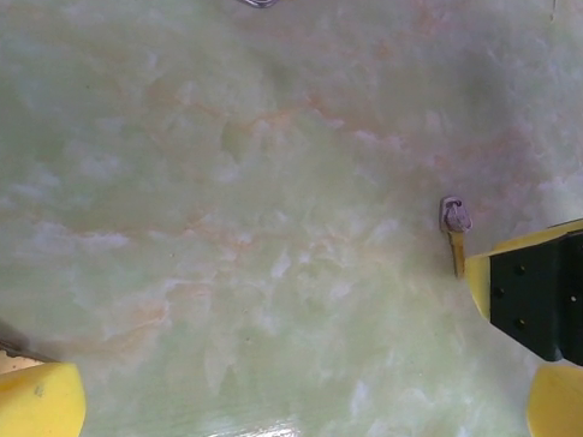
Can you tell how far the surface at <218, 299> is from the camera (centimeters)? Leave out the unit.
21.7
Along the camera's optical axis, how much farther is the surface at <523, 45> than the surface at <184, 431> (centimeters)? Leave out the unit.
15.7
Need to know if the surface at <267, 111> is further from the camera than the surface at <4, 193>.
Yes
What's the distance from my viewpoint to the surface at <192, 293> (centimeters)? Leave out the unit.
21.2
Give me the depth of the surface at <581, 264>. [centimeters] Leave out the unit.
21.1
